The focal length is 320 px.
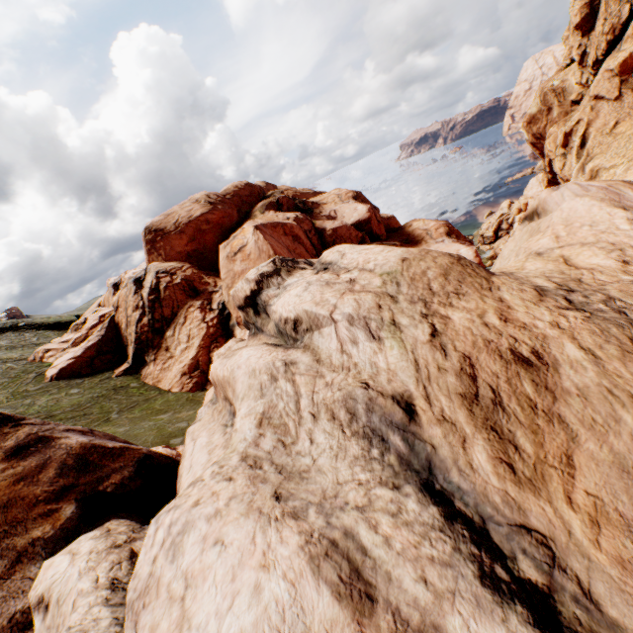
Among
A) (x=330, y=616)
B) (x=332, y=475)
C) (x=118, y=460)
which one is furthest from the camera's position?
(x=118, y=460)

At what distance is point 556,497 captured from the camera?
1597mm

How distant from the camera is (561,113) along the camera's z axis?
38.8 meters

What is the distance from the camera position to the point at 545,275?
2.75 metres

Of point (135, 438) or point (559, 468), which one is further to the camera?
point (135, 438)

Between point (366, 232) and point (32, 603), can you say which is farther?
point (366, 232)

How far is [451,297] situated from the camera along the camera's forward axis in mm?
2557

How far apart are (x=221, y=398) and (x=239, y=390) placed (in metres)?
1.49

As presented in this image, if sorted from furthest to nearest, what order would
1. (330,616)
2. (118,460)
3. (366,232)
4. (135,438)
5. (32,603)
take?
(366,232) → (135,438) → (118,460) → (32,603) → (330,616)

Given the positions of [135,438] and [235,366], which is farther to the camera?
[135,438]

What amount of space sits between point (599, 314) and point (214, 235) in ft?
139

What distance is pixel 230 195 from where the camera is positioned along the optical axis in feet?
150

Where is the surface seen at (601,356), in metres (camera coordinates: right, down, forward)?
(1.74, 0.24, 1.93)

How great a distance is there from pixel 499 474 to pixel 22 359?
5383 centimetres

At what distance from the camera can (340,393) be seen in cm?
235

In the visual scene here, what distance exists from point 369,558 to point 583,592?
891 mm

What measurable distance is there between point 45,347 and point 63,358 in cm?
630

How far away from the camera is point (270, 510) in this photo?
172 centimetres

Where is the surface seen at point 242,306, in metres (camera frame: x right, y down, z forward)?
(-1.17, -0.17, 5.04)

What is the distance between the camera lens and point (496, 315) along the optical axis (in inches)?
91.4

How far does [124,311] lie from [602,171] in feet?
161

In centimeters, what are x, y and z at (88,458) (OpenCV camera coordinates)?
(-249, 155, 346)

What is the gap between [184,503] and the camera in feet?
6.50
